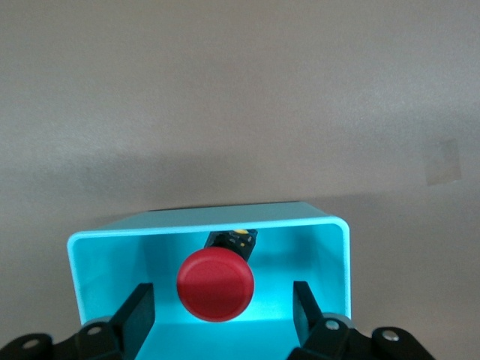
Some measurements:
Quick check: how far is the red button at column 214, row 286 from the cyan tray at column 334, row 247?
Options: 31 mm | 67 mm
67 mm
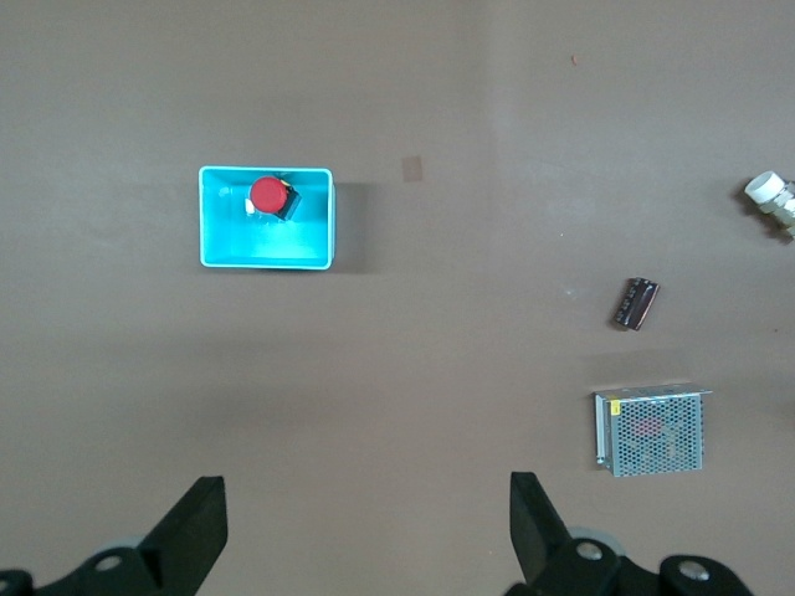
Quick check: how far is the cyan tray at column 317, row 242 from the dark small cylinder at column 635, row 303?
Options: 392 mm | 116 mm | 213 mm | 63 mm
392 mm
